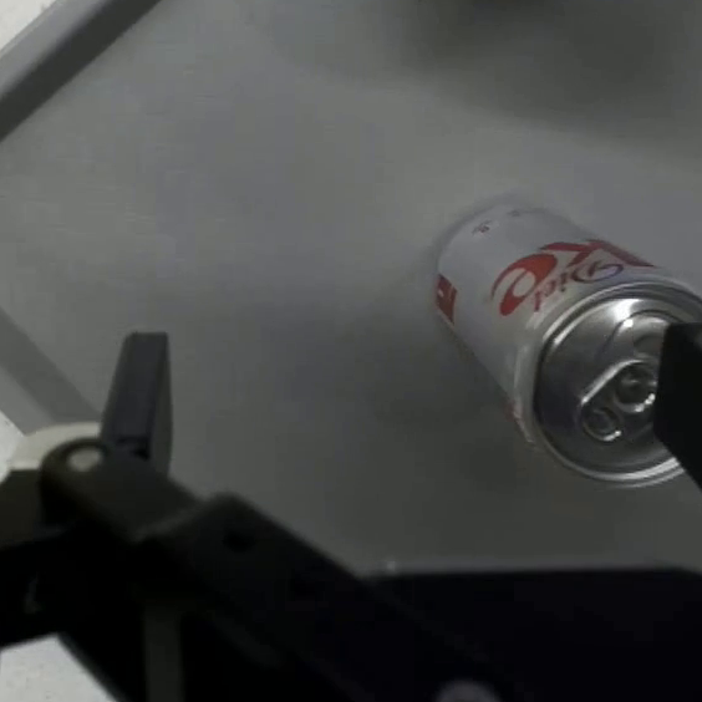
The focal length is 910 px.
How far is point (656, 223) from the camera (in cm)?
32.4
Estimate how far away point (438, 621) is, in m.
0.088
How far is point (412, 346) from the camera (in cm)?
33.4
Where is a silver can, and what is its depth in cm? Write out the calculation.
Pixel: (559, 308)
Endpoints: (524, 434), (619, 248)
Size in the image = √((619 - 524)² + (434 - 248)²) = 209 px
True size ≈ 5.6 cm
Depth = focal length × true size / size in the image = 910 × 5.6 / 209 = 24.4 cm
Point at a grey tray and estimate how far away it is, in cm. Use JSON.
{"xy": [310, 75], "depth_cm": 31.0}
